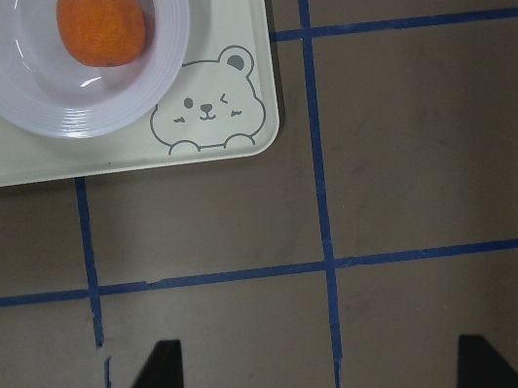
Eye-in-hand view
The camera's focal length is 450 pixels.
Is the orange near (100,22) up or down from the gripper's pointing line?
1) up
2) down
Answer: 1
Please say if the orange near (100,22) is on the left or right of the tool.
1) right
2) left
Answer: 2
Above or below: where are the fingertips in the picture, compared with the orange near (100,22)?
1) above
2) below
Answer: 2
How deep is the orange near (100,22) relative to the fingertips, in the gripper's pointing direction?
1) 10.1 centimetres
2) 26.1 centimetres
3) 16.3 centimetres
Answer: 2
